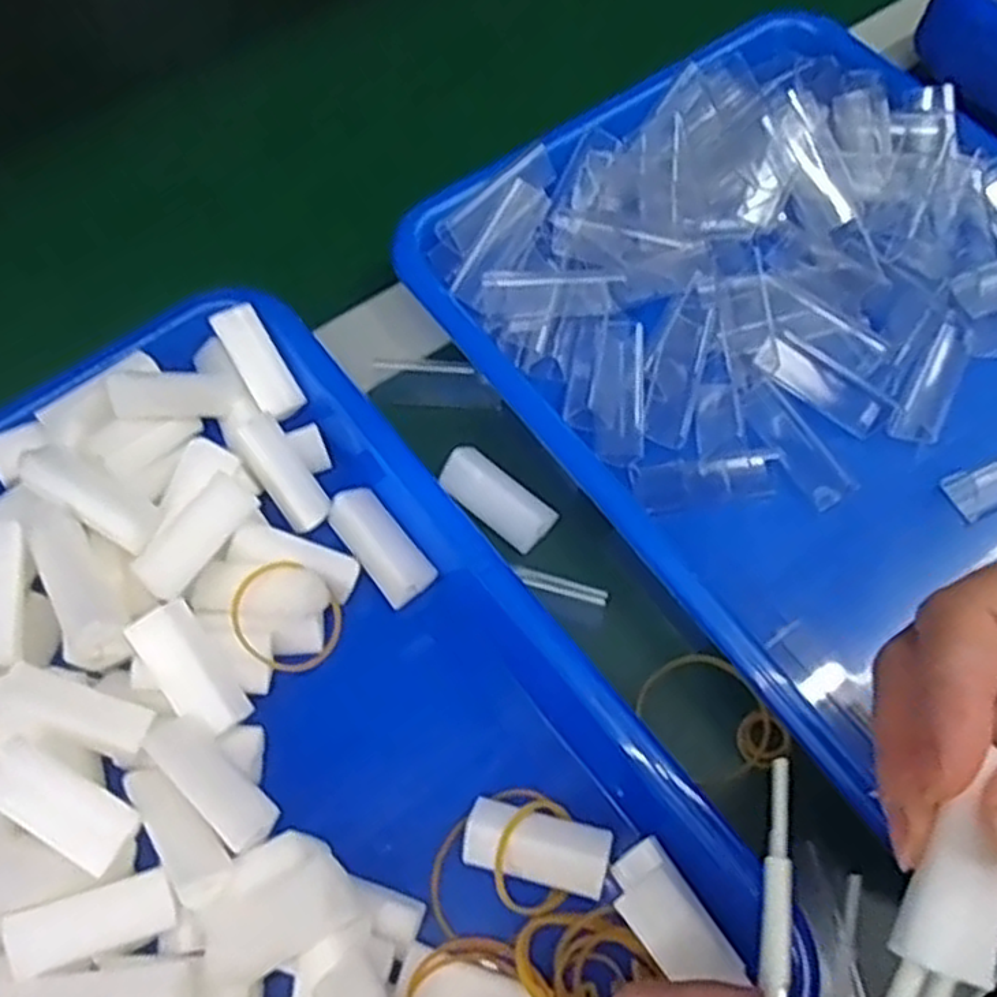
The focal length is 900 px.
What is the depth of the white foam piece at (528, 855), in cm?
28.8
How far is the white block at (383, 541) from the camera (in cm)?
33.6
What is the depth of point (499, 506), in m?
0.342
